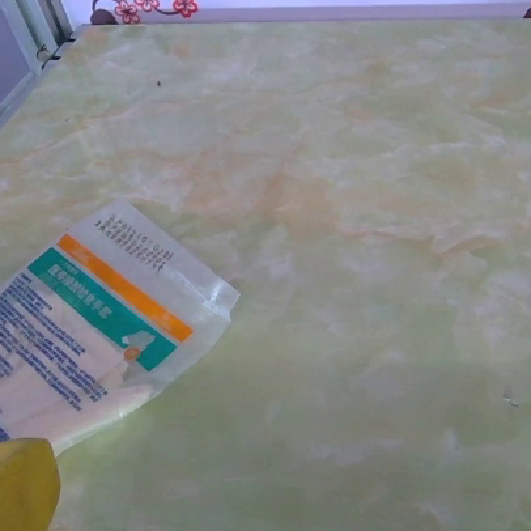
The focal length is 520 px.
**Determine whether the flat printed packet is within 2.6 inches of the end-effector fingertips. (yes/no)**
no

